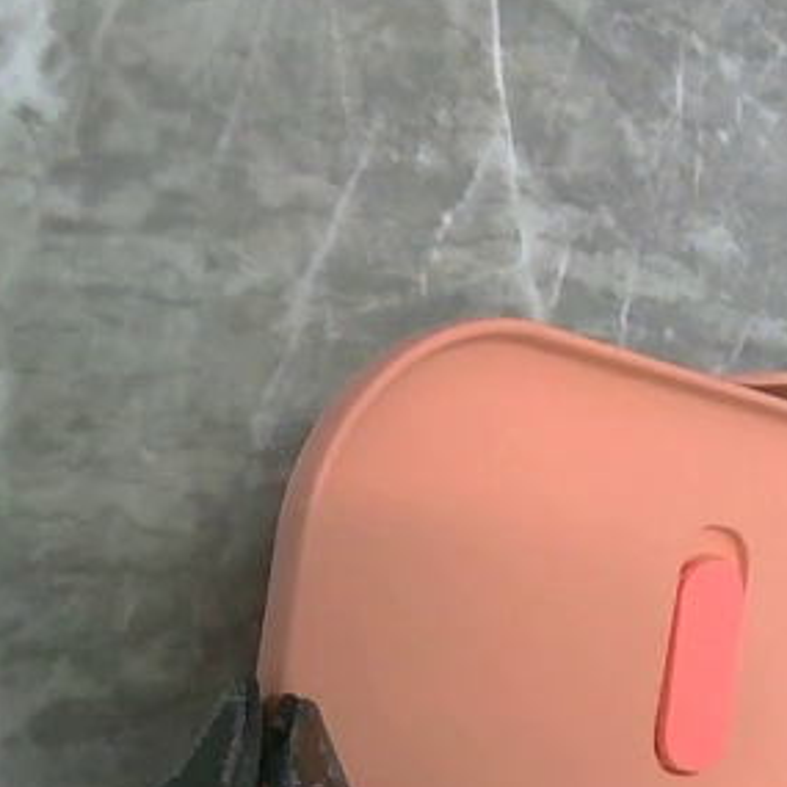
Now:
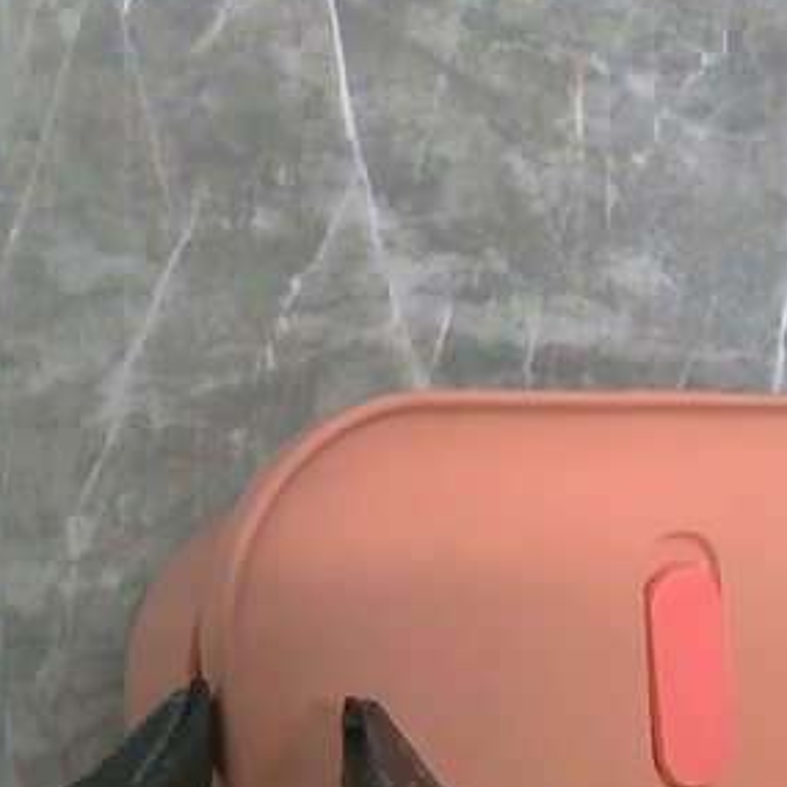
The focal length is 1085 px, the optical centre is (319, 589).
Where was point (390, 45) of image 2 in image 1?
[535, 5]
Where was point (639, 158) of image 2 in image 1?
[723, 135]
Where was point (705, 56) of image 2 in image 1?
[781, 47]
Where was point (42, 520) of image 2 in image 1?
[233, 414]
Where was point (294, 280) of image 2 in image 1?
[446, 215]
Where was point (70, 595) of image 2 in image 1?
[252, 485]
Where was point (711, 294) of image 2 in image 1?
[769, 266]
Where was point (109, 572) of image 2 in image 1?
[283, 468]
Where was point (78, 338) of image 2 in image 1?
[271, 248]
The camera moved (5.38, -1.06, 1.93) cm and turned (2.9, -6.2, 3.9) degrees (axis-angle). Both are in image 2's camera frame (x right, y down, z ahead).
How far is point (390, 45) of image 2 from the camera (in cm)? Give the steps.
Same point in image 1: (535, 5)
Lens distortion: small
With the camera's turn undone = (535, 5) rotated by (-2.9, 6.2, -3.9) degrees = (614, 43)
Disparity in x = 614 - 390 = 224 px
Pixels from centre = 614 - 319 = 295 px
Depth = (focal length · move right - pixels from centre · move ahead) / disparity = (1085 · 5.38 - 295 · 1.93) / 224 = (5837.3 - 569.35) / 224 = 5267.95 / 224 = 23.5 cm
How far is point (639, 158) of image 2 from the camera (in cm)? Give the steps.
Same point in image 1: (723, 135)
Lens distortion: small
With the camera's turn undone = (723, 135) rotated by (-2.9, 6.2, -3.9) degrees = (821, 148)
Disparity in x = 821 - 639 = 182 px
Pixels from centre = 821 - 319 = 502 px
Depth = (focal length · move right - pixels from centre · move ahead) / disparity = (1085 · 5.38 - 502 · 1.93) / 182 = (5837.3 - 968.86) / 182 = 4868.44 / 182 = 26.7 cm
